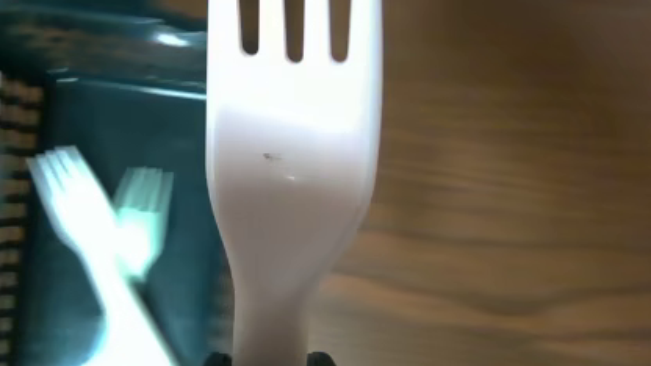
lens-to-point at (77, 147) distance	27 cm
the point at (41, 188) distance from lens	26 cm
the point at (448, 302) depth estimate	29 cm
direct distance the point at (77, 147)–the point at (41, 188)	3 cm
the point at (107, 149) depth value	27 cm
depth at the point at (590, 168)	29 cm
